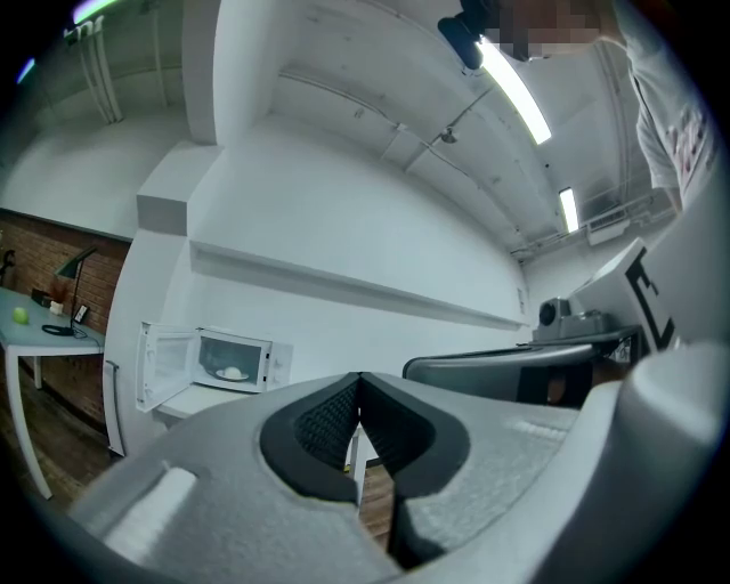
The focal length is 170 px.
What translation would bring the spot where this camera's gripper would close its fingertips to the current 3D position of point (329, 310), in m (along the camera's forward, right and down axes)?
(1.102, -0.249, 0.107)

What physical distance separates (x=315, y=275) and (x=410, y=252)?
0.87 metres

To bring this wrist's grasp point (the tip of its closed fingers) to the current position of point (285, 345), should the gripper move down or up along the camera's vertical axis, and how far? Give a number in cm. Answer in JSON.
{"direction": "down", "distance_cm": 19.6}

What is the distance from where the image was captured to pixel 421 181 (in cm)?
201.3

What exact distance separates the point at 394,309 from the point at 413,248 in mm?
612

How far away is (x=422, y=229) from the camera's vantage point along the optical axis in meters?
1.72

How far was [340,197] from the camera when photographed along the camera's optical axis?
131.8 centimetres

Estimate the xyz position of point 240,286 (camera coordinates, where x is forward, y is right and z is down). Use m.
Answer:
(0.971, -0.790, -0.011)

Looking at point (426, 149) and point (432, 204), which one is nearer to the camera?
point (426, 149)

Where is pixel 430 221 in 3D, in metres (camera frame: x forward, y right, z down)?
(1.833, 0.784, -0.772)

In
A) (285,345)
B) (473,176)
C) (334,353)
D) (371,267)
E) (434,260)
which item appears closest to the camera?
(285,345)

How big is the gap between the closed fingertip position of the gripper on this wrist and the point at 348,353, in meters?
1.17

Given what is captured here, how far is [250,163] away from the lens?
101.2cm

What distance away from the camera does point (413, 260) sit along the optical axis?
1515mm

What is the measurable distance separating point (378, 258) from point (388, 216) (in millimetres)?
493

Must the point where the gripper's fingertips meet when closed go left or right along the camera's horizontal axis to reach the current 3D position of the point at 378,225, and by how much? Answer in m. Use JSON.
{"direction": "right", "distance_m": 0.125}

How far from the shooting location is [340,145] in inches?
59.30

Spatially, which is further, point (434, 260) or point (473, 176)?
point (473, 176)

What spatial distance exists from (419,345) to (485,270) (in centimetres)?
170.5

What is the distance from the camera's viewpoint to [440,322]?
1719 mm

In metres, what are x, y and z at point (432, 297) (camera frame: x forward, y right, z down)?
(1.519, 0.649, 0.079)

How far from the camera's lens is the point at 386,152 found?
1627 mm

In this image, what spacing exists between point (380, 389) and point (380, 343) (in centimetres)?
131.8

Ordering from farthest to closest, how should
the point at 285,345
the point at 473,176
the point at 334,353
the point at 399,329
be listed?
1. the point at 473,176
2. the point at 399,329
3. the point at 334,353
4. the point at 285,345

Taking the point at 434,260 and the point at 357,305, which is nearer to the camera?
the point at 357,305

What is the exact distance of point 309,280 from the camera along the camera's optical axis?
1202mm

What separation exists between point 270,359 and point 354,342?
26.65 inches
